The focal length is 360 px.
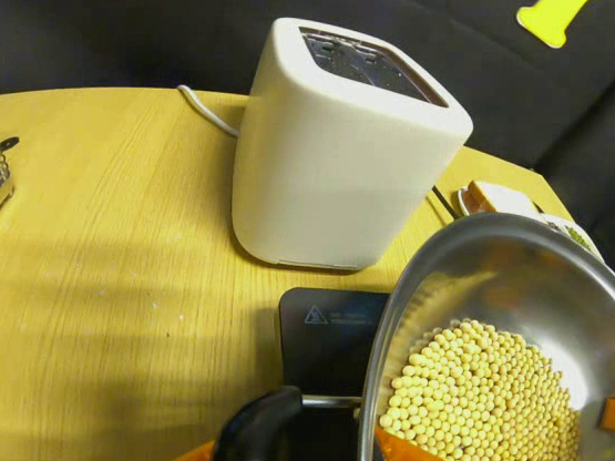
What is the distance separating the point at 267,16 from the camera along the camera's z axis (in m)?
0.441

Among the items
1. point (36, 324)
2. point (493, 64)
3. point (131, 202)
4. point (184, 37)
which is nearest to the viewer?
point (36, 324)

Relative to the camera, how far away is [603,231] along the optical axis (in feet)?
2.421

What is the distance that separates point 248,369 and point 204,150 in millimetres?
263

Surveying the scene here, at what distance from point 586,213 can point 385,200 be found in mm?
908

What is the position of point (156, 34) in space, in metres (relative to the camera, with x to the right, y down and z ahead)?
(-0.219, -0.346, 0.423)

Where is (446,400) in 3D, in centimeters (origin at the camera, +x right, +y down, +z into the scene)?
(7.5, 10.0, 15.8)

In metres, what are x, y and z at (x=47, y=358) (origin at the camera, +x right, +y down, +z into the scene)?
(-0.169, 0.085, 0.168)

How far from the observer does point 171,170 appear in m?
0.327

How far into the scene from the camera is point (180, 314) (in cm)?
22.3

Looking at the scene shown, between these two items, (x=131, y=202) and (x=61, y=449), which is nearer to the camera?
(x=61, y=449)

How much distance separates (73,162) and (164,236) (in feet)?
0.521

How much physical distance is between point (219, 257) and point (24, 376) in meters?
0.177

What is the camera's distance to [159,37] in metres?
0.427

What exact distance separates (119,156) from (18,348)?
0.235 m

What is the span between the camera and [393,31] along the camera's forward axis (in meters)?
0.485

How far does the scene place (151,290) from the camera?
0.752 feet

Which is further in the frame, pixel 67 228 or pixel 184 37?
pixel 184 37

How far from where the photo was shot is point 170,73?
483 mm

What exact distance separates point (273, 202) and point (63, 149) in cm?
27.8

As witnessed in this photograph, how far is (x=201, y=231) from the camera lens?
281 millimetres

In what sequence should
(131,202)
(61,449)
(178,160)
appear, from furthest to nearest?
1. (178,160)
2. (131,202)
3. (61,449)

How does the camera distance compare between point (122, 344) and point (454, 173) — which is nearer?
point (122, 344)
